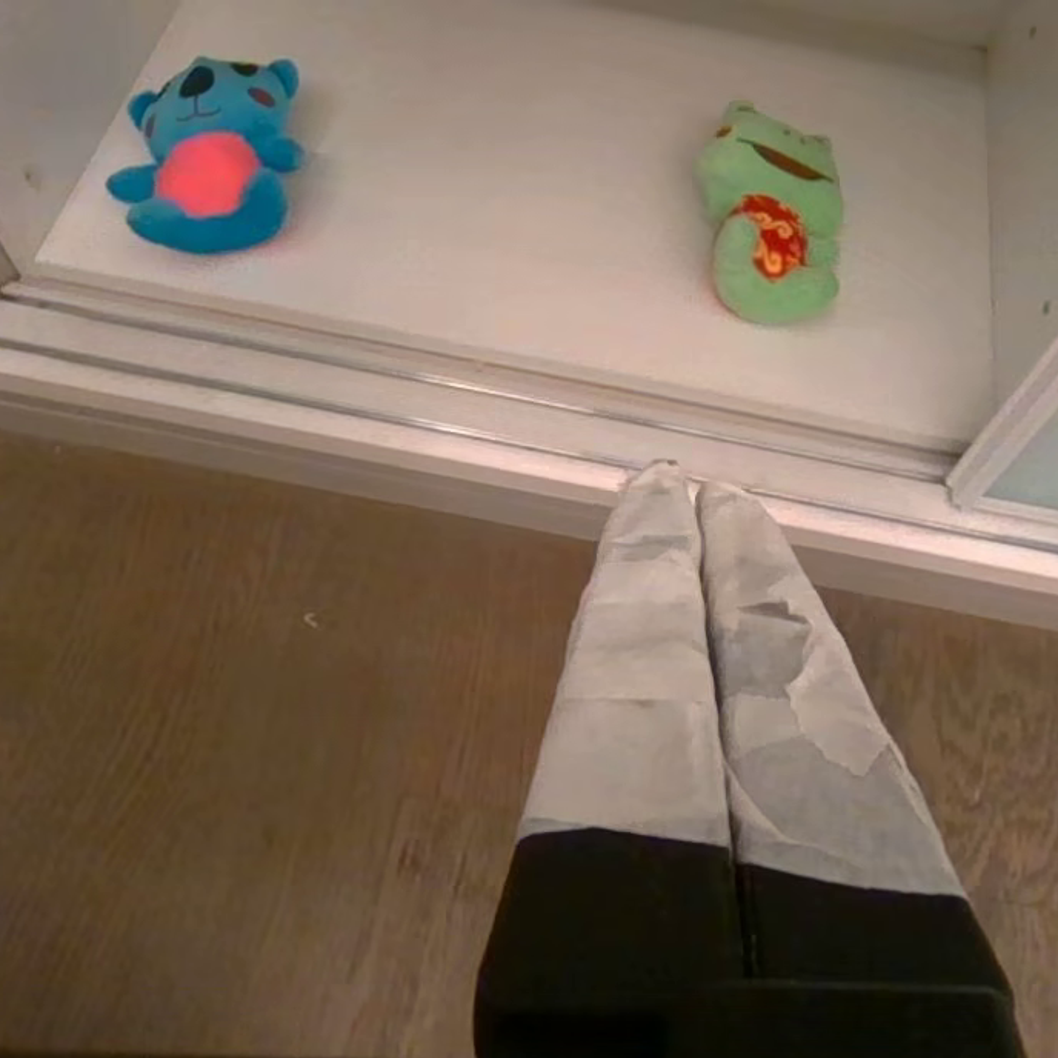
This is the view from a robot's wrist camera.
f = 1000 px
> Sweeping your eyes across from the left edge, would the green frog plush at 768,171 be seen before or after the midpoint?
after
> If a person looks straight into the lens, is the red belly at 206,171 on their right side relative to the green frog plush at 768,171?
yes
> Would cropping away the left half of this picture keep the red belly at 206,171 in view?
no
